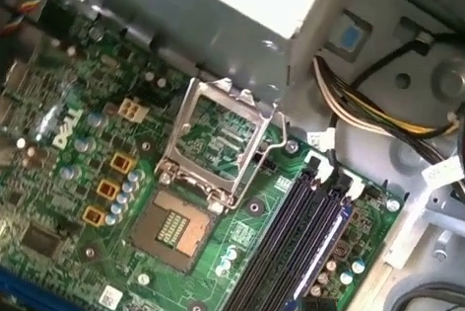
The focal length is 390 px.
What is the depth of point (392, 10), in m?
0.239
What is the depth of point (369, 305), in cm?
26.4
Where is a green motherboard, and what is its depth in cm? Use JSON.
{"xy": [83, 199], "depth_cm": 23.7}
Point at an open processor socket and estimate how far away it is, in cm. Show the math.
Pixel: (170, 226)
Edges: (142, 214), (203, 246)
Size in pixels = √((203 - 142)² + (246 - 214)²) = 69 px
Actual size ≈ 4.2 cm
Depth = focal length × actual size / size in pixels = 390 × 4.2 / 69 = 23.7 cm
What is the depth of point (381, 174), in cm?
25.0
